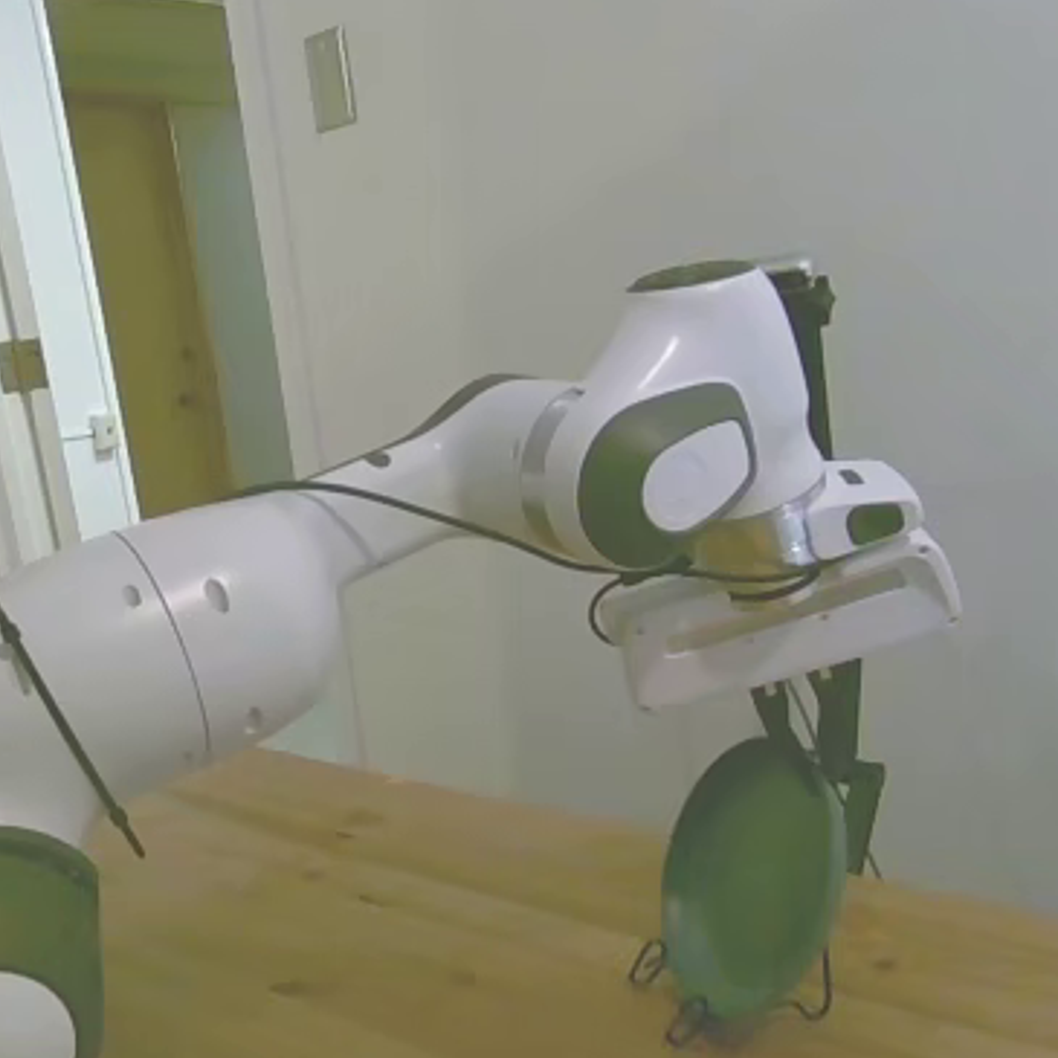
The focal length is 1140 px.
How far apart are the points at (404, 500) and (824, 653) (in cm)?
27.0
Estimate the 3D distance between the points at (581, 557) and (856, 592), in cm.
19.3
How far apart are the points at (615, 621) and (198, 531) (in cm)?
31.2
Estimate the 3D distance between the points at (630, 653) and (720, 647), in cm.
5.3
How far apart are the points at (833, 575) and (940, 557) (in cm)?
5.7
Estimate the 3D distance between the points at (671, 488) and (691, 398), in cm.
4.6
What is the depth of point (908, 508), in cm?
61.9
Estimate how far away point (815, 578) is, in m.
0.651
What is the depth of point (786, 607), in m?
0.669
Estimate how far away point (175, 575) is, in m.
0.454
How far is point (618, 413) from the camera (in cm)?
55.2
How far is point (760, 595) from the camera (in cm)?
65.1
